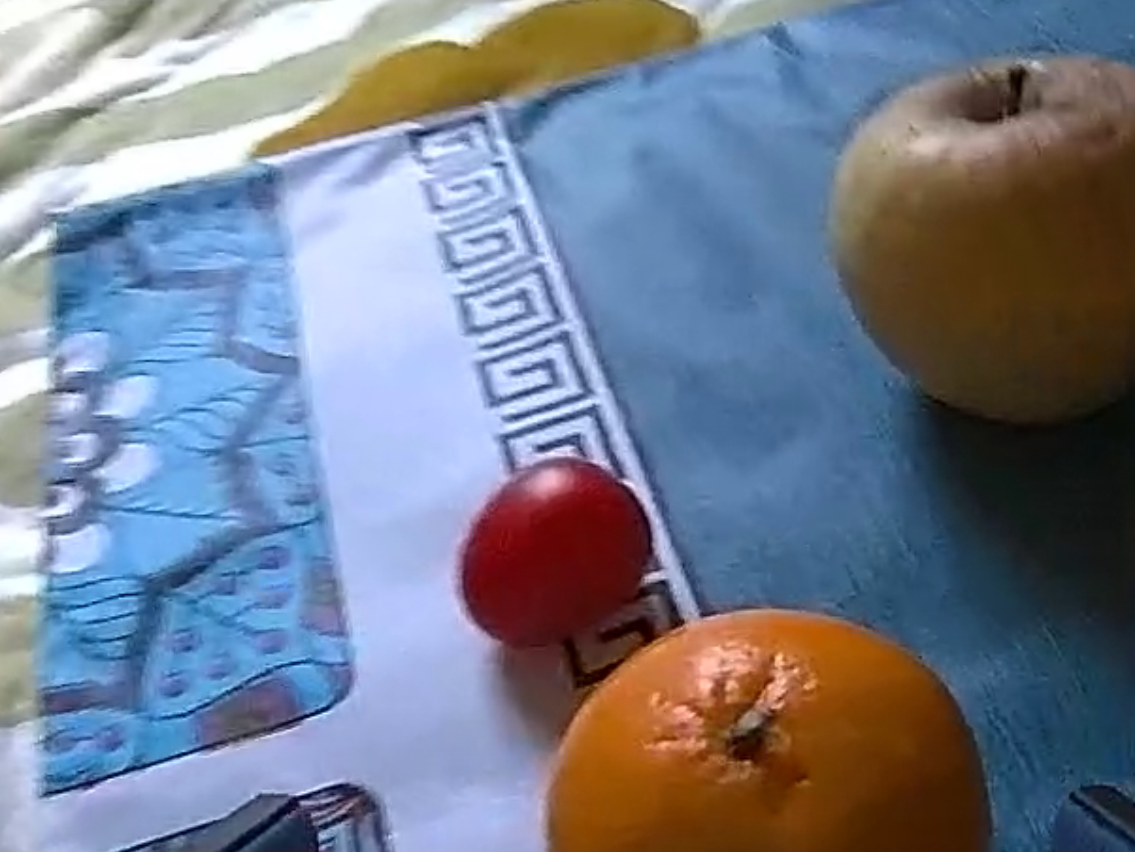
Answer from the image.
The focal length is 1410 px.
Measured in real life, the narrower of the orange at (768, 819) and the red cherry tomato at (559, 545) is the red cherry tomato.
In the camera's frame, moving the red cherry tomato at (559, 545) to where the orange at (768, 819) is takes 3.1 centimeters right, 3.1 centimeters down and 7.0 centimeters back.
